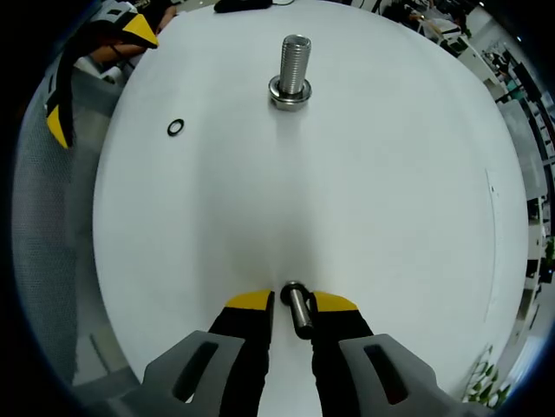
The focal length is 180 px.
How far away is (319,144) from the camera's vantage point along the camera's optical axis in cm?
13.9

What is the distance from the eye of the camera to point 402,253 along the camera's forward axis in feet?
0.44

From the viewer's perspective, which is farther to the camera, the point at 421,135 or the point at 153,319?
the point at 421,135

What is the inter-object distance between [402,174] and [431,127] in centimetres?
10.2

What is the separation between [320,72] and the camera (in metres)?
0.15

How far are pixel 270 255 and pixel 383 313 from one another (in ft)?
0.37

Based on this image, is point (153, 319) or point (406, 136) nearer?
point (153, 319)

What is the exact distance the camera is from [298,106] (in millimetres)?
136

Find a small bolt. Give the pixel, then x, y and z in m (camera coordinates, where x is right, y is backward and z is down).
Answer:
[298, 309], at (0.009, -0.100, 0.059)

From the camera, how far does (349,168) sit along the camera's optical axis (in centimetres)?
13.9

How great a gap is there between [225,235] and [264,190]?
1.72 inches

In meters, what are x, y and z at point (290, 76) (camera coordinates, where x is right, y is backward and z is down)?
(0.004, -0.107, -0.099)

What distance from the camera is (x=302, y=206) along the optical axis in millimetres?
133

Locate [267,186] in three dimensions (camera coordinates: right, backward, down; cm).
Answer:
(-1.2, -13.3, -1.9)

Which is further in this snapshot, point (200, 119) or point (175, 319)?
point (200, 119)

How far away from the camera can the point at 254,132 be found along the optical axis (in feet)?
0.45

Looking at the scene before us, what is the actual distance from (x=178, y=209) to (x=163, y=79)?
171mm

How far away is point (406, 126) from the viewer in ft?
0.49
